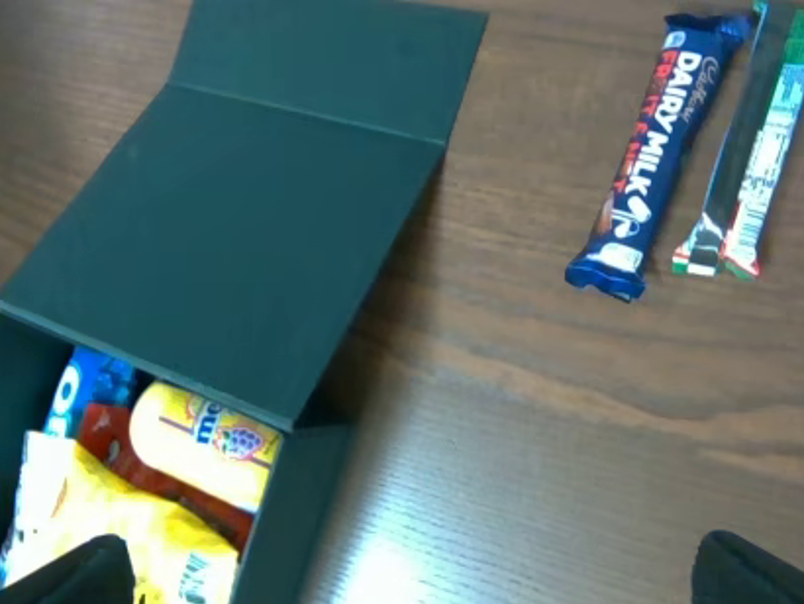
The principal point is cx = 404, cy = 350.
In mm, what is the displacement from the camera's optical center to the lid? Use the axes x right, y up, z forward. [-110, 42, 341]
